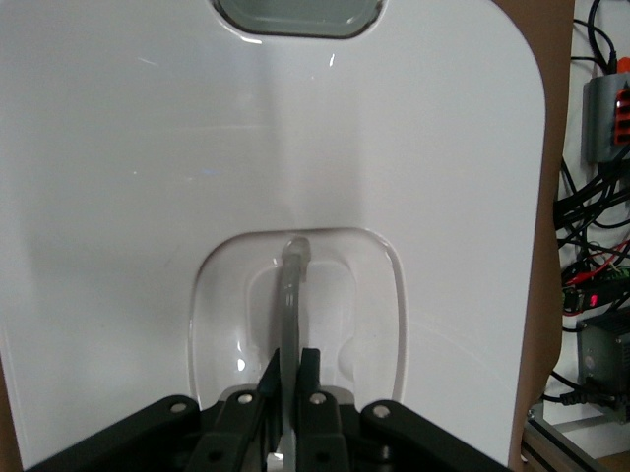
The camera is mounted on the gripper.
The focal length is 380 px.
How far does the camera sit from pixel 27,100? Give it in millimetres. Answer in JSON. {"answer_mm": 122}
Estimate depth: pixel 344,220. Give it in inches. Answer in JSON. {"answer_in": 6.2}
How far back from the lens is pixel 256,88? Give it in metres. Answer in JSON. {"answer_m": 0.138}
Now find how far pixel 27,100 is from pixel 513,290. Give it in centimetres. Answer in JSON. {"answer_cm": 21.1}
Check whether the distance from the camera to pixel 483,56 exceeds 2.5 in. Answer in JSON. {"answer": true}
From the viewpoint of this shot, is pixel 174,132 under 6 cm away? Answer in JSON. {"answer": false}
